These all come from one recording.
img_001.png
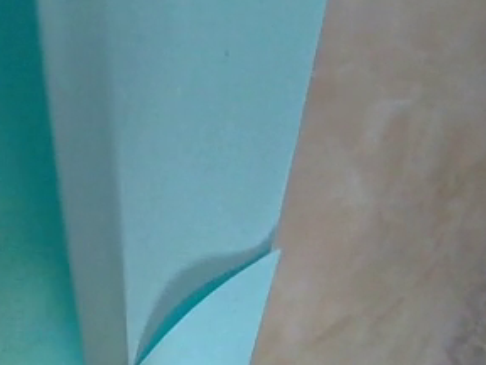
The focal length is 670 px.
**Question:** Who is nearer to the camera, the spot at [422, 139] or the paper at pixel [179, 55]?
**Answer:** The paper at pixel [179, 55].

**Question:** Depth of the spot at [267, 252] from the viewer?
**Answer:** 15 centimeters.

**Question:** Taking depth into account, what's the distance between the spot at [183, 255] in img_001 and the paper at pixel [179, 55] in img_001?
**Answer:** 4 centimeters.

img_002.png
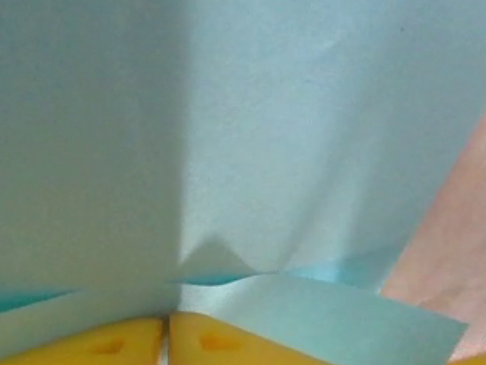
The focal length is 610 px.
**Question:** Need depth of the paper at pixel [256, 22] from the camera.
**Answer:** 7 centimeters.

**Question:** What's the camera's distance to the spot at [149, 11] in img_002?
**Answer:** 6 centimeters.

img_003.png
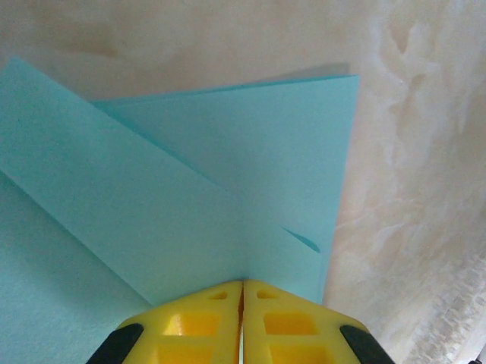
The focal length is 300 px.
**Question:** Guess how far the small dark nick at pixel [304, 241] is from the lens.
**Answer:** 10 centimeters.

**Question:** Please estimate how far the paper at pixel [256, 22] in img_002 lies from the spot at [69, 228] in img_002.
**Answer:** 3 centimeters.

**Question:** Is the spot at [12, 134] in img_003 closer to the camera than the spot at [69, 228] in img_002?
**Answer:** Yes.

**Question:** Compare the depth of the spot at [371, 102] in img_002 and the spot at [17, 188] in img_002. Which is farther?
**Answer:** The spot at [371, 102] in img_002.

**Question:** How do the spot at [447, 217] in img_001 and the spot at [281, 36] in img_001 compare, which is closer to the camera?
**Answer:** The spot at [281, 36] in img_001.

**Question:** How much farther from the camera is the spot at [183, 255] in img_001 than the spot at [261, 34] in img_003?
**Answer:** 6 centimeters.

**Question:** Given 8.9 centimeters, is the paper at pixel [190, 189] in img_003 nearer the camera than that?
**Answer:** Yes.

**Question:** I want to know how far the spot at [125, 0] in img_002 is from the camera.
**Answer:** 6 centimeters.

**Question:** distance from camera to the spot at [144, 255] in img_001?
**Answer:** 11 centimeters.

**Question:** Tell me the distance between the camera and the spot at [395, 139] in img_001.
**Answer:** 18 centimeters.

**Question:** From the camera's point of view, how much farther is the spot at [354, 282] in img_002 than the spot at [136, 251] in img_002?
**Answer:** 5 centimeters.

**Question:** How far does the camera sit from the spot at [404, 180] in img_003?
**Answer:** 12 centimeters.

